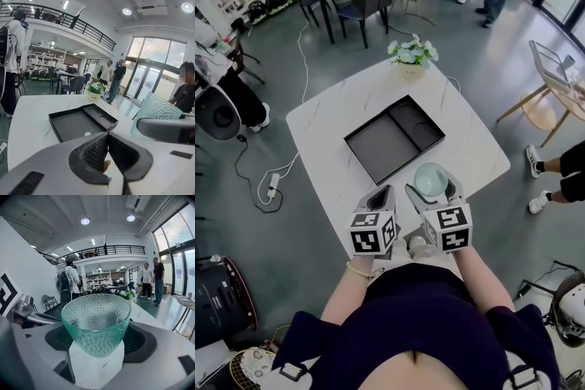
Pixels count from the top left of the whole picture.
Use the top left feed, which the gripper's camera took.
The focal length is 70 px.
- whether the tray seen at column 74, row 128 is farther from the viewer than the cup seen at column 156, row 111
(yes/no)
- yes
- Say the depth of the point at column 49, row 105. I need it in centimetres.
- about 39.7 centimetres
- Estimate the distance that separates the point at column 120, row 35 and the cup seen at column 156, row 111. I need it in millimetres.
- about 6297 millimetres
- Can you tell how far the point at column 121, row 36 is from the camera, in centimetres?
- about 397.3 centimetres
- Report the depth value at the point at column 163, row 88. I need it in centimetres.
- about 268.9 centimetres
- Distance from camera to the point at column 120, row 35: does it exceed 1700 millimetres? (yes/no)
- yes
